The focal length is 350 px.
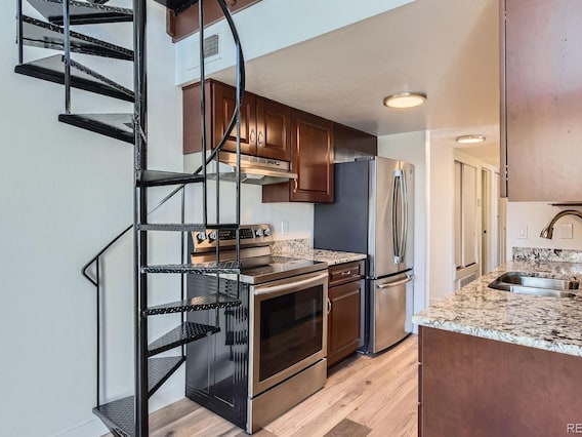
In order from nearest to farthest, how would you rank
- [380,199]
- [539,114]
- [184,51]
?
[539,114]
[184,51]
[380,199]

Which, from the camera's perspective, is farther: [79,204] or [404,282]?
[404,282]

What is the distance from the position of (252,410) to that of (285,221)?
169cm

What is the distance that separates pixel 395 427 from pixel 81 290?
2070mm

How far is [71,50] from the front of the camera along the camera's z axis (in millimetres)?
1852

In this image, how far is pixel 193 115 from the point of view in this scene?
256cm

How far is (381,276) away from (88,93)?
268 cm

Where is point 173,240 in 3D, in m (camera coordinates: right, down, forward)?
(-0.83, 0.16, 2.55)

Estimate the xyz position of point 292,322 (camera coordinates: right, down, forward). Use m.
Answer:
(0.01, 0.73, 2.46)

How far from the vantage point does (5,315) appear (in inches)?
72.7

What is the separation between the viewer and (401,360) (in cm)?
316

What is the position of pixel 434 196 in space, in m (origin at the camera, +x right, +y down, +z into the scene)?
(1.90, -0.29, 4.57)

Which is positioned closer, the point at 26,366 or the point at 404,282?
the point at 26,366

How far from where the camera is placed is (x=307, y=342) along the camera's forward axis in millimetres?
2591

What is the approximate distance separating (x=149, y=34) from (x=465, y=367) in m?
2.63

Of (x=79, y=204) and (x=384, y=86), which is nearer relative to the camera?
(x=79, y=204)

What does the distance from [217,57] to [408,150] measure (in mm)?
2478

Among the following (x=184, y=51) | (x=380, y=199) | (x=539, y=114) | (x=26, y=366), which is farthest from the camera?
(x=380, y=199)

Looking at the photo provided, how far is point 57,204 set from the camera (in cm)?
202

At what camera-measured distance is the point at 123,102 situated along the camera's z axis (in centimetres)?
231

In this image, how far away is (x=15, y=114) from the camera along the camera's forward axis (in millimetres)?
1870

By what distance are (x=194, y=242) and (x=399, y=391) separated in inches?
73.6

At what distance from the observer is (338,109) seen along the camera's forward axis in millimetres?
3104
